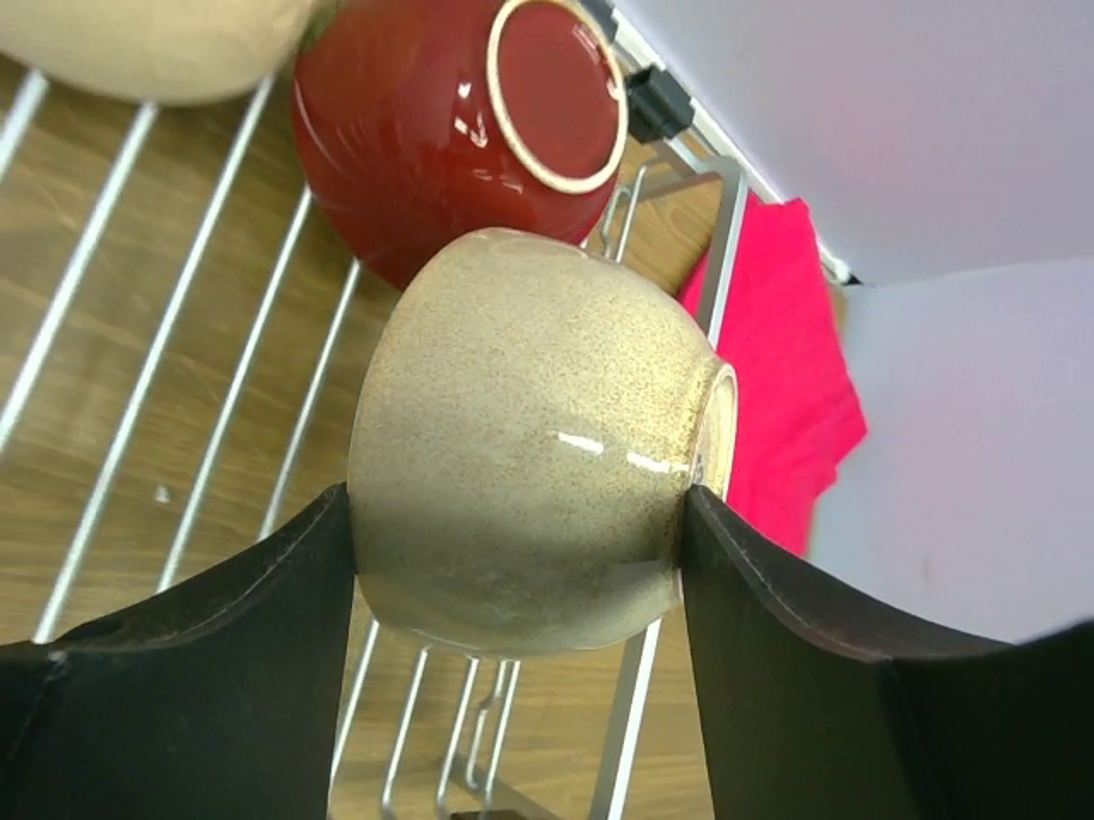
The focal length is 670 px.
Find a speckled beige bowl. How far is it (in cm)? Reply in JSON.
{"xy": [530, 445], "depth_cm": 12.7}
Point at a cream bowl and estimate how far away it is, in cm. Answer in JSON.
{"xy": [154, 43], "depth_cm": 16.3}
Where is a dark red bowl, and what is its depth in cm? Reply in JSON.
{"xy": [462, 137], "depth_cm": 19.0}
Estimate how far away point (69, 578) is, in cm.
20.5
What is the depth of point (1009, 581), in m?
0.489
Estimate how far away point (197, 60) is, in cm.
17.4
